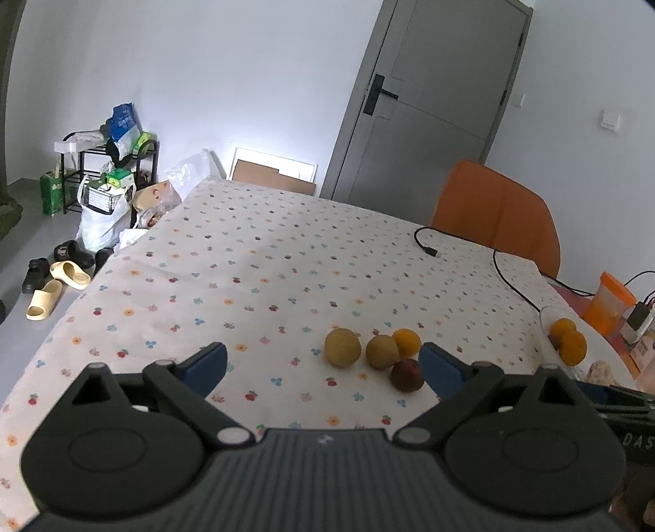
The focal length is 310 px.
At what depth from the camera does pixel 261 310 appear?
0.242m

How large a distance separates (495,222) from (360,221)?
19.97 inches

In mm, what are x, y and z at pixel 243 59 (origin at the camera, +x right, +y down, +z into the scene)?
(-436, -1074, 1304)

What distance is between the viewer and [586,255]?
0.863 m

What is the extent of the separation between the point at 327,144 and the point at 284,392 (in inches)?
62.04

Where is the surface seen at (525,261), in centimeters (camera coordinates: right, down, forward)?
(44.5, -1.3, 59.3)

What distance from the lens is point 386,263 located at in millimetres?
376

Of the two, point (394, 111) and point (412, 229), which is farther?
point (394, 111)

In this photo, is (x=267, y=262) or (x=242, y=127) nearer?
(x=267, y=262)

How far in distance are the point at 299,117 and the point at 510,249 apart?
122.4 centimetres

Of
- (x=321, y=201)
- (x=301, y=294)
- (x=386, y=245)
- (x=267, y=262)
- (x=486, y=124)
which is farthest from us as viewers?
(x=486, y=124)

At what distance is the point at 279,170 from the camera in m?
1.608

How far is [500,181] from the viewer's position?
0.756 metres

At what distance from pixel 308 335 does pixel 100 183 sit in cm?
155.4

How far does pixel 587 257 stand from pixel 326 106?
4.610ft

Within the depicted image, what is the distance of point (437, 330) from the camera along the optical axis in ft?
0.938

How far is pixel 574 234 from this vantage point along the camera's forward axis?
0.937 m

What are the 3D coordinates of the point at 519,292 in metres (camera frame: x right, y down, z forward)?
(0.299, 0.040, 0.415)

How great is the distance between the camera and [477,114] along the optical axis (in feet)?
4.852

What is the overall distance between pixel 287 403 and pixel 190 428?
12.1 centimetres

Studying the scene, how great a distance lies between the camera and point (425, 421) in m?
0.063

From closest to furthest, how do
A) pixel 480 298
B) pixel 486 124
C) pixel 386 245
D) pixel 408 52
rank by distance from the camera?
pixel 480 298 < pixel 386 245 < pixel 408 52 < pixel 486 124

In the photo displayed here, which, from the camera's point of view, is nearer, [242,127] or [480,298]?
[480,298]
